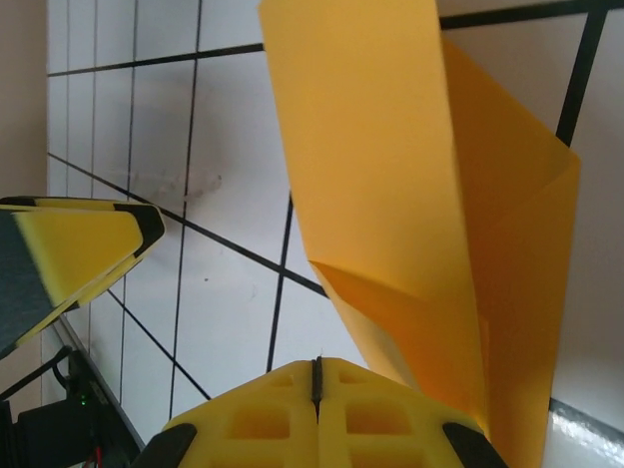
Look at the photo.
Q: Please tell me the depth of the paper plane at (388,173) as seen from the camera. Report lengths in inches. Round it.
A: 4 inches
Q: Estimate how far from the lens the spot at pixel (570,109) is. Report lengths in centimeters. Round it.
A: 10 centimeters
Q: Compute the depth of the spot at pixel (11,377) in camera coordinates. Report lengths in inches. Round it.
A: 24 inches
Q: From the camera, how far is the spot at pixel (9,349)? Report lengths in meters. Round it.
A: 0.14 meters
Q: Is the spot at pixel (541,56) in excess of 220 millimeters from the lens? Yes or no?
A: no
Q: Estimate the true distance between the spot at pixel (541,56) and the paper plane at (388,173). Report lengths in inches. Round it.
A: 2 inches
